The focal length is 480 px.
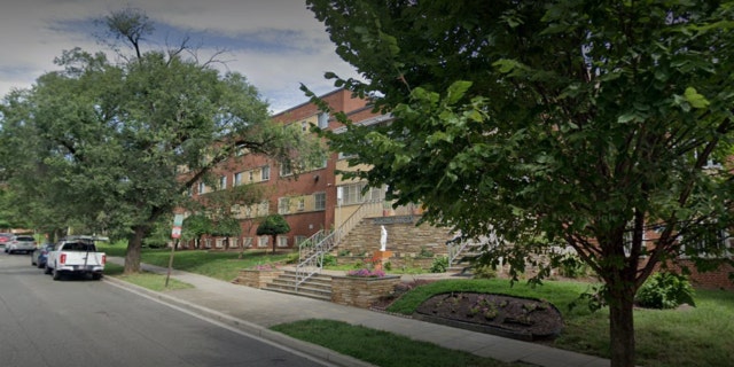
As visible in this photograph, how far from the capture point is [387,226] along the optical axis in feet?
75.2

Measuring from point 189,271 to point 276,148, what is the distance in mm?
7327

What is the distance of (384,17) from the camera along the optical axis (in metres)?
4.89

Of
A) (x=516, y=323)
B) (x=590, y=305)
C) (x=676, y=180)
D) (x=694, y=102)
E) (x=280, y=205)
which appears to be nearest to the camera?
(x=694, y=102)

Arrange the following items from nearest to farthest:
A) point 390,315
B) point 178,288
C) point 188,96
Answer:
point 390,315 < point 178,288 < point 188,96

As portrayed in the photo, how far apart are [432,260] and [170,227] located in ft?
38.4

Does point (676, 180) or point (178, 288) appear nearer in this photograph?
point (676, 180)

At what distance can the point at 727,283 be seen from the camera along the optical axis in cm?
1173

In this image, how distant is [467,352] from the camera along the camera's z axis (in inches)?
310

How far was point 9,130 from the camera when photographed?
71.8 ft

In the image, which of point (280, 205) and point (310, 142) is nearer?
point (310, 142)

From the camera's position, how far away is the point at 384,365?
23.3 ft

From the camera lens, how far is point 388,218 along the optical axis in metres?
23.1

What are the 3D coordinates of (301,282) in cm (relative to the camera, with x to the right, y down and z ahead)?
(-224, 337, 1628)

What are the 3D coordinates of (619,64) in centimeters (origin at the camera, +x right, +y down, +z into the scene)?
(191, -89, 361)

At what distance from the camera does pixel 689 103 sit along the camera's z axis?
10.4 feet

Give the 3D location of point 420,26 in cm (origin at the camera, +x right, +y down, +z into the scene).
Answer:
(50, -147, 450)

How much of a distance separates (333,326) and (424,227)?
11.5 m

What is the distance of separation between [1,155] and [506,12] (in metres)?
35.4

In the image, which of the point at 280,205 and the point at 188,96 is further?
the point at 280,205

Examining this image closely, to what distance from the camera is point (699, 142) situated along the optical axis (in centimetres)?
478

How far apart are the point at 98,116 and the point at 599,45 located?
2166 cm

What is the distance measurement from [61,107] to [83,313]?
1170cm
